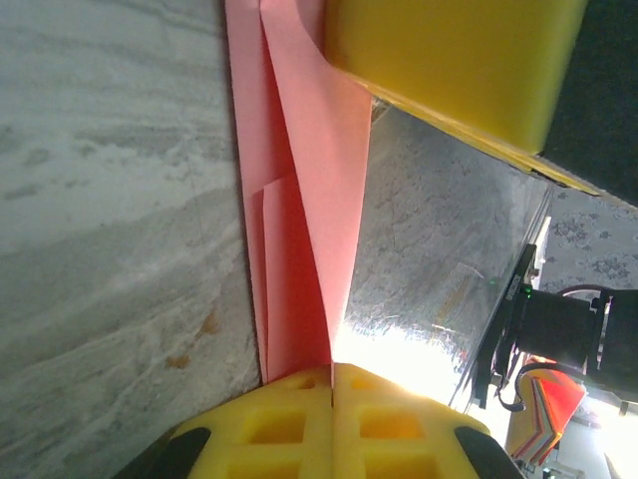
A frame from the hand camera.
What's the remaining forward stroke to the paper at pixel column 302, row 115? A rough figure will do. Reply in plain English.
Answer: Along the tool axis, the paper at pixel column 302, row 115 sits beyond the tool tip by 1 cm.
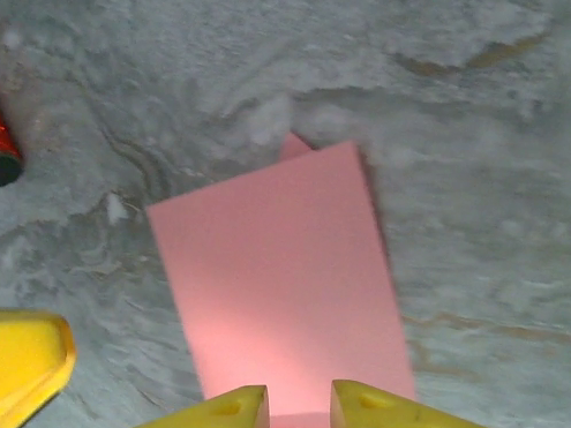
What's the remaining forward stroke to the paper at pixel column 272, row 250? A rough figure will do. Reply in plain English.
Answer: Along the tool axis, the paper at pixel column 272, row 250 sits beyond the tool tip by 9 cm.
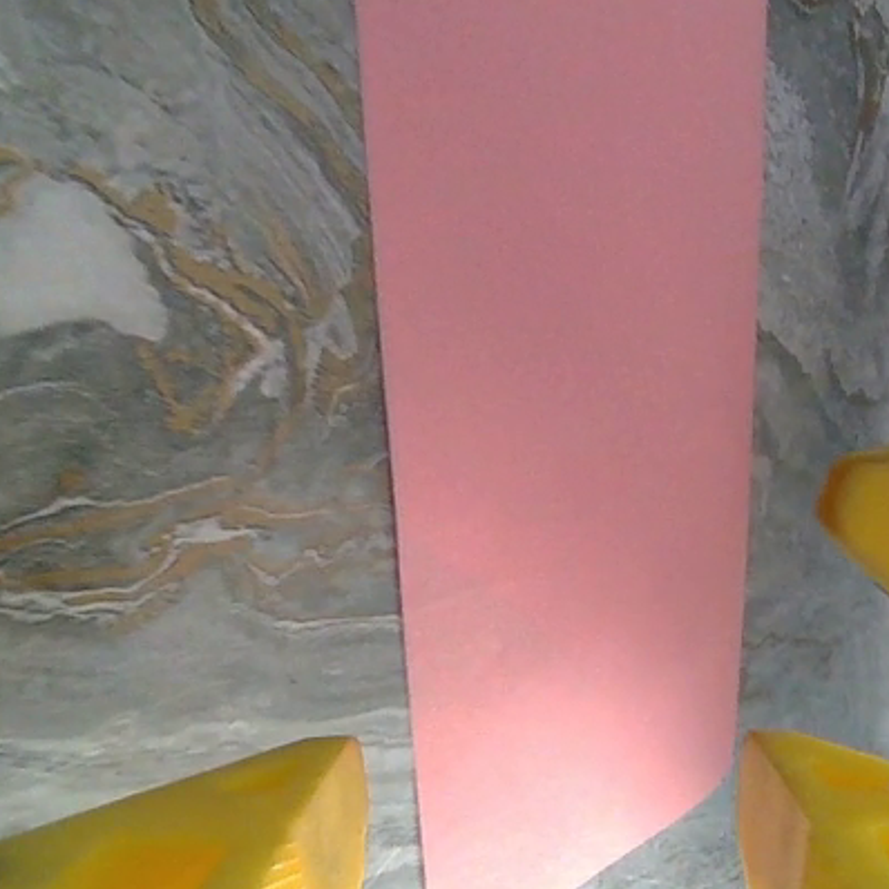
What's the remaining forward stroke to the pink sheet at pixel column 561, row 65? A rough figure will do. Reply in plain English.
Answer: Along the tool axis, the pink sheet at pixel column 561, row 65 sits beyond the tool tip by 9 cm.
